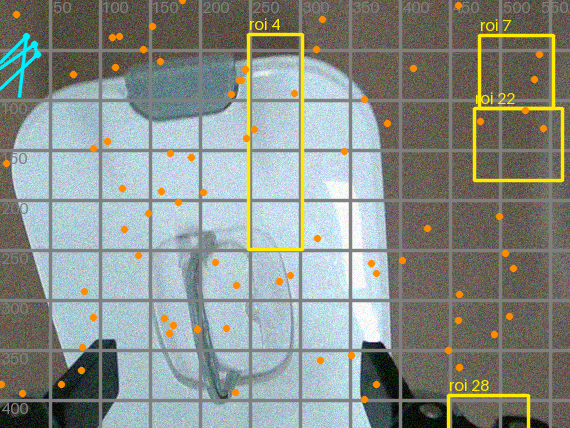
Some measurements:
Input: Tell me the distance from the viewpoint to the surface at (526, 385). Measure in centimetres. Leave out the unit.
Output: 52.9
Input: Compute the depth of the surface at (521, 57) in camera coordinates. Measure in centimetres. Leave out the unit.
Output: 41.4
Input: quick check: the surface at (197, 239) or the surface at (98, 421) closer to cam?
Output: surface at (98, 421)
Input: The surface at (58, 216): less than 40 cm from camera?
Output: yep
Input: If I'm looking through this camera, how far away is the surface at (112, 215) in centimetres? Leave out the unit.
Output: 26.3
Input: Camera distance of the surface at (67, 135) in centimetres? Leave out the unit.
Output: 24.3
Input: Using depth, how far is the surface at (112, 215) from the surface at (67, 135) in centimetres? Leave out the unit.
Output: 5.6
